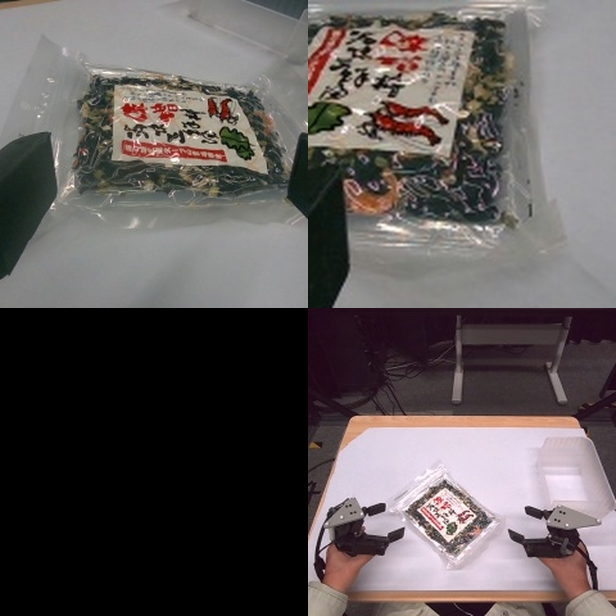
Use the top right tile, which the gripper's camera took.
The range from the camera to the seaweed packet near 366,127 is 8.9 in.
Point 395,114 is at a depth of 9.2 in.
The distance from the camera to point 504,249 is 7.5 in.
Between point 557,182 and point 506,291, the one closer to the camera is point 506,291.
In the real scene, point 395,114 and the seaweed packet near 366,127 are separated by 0.6 in, point to point.
